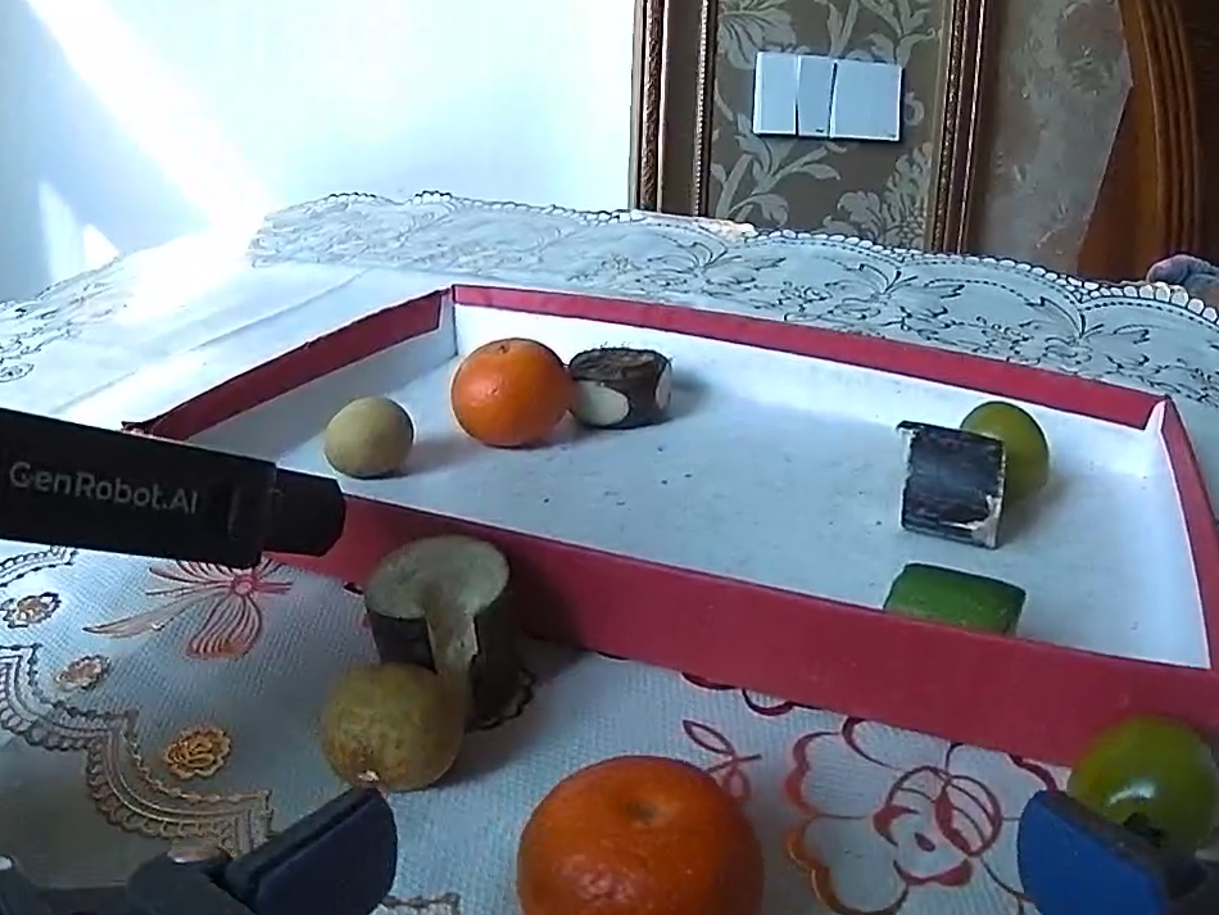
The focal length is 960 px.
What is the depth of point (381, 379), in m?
0.381
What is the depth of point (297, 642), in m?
0.240
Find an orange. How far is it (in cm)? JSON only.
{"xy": [640, 865], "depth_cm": 13.9}
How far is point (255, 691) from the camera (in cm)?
22.2
